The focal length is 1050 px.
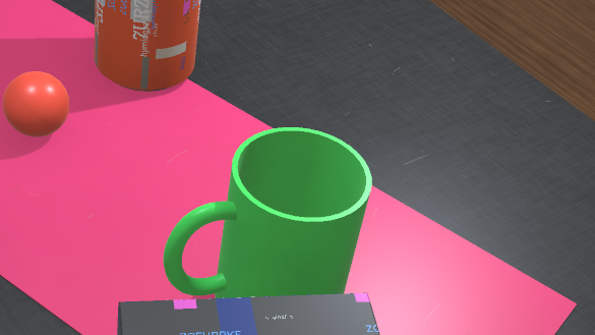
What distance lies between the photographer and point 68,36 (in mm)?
787

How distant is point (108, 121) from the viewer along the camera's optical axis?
0.72 metres

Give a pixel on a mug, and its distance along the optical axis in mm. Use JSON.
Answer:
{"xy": [273, 236], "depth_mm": 540}

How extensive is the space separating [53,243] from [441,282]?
238 millimetres

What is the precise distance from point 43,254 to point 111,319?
0.211 ft

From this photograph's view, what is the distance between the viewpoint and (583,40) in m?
2.16

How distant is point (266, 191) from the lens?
610 millimetres

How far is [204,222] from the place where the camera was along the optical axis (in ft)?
1.79

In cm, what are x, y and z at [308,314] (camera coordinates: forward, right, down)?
(50.4, 0.5, 7.0)

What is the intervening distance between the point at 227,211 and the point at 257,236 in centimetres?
2.1

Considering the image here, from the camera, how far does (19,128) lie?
678 millimetres

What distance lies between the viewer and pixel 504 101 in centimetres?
80.7

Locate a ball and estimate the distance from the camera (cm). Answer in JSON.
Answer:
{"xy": [36, 104], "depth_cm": 66.8}

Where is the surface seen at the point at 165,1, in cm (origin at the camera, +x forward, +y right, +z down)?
(69.8, -8.7, -10.9)

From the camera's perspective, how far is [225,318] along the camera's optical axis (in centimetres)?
49.5
